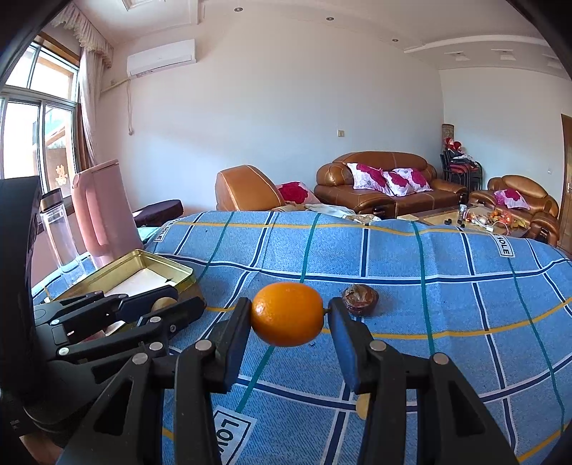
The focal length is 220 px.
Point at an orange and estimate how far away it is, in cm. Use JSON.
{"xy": [286, 314], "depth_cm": 10.1}
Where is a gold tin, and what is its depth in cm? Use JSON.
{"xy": [143, 267], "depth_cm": 34.0}
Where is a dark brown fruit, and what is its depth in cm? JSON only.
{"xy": [359, 299], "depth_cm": 22.2}
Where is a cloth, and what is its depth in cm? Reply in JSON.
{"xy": [429, 293], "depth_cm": 22.2}
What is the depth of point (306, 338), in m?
0.10
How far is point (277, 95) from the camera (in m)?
2.11
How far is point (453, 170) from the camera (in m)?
2.72
